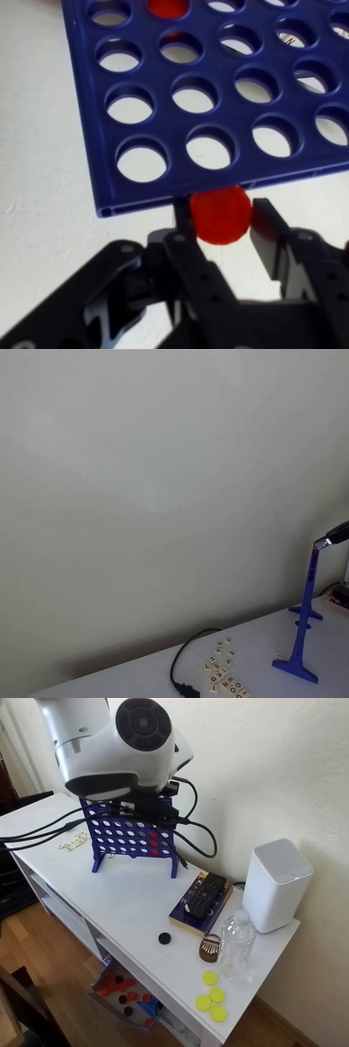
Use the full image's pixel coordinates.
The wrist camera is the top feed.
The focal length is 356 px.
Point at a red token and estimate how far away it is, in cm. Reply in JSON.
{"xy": [220, 225], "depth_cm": 15.9}
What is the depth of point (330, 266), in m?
0.102
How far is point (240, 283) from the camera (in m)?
0.389
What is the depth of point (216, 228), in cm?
15.8
